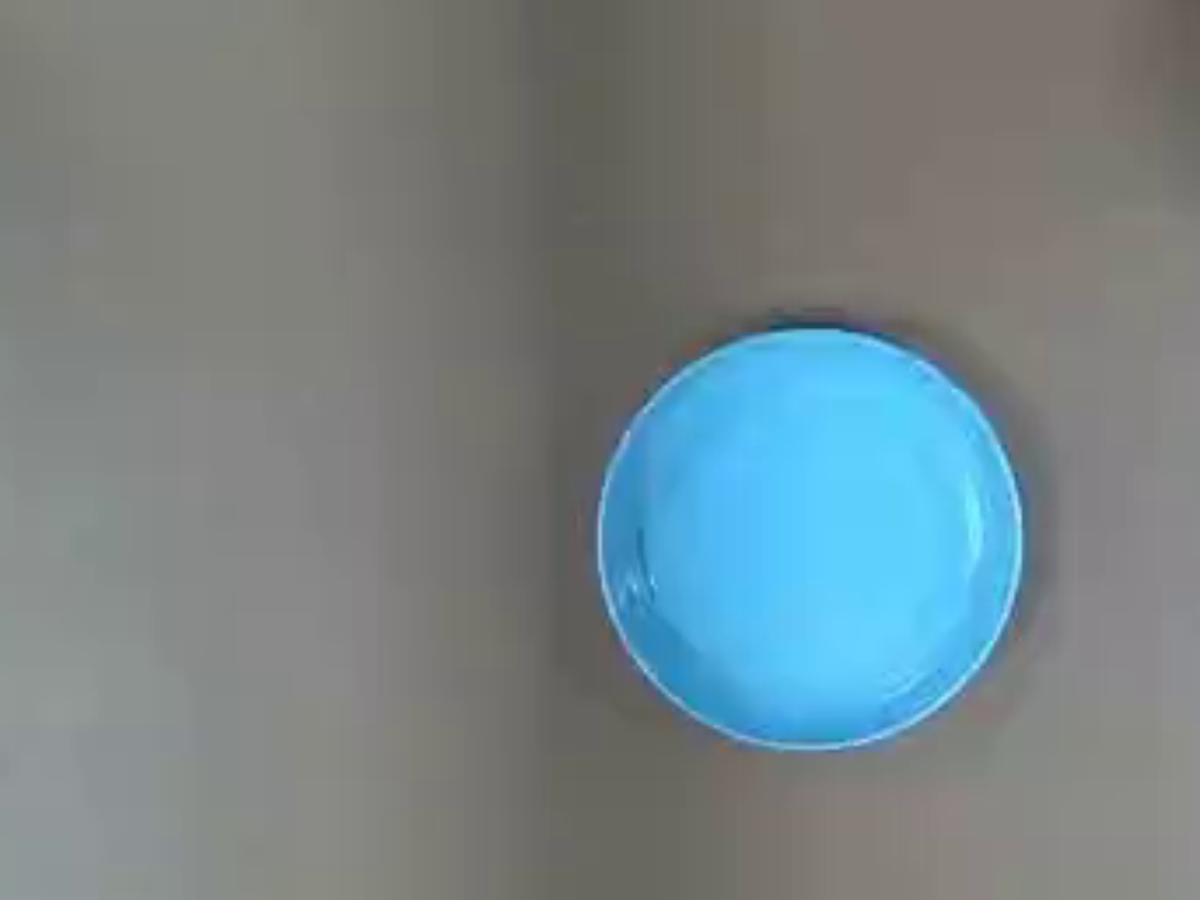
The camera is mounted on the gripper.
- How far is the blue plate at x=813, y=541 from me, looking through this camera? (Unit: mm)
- Close to 653 millimetres.
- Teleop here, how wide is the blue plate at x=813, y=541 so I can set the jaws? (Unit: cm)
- It measures about 19.7 centimetres.
